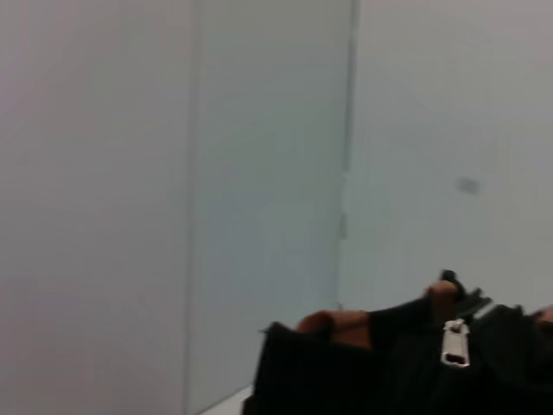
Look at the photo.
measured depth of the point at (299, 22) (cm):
75.3
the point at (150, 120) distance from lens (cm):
53.8
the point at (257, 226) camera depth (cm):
70.9
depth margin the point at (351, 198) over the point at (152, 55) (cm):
38.3
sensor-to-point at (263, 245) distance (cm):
72.6
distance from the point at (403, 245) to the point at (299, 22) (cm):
39.1
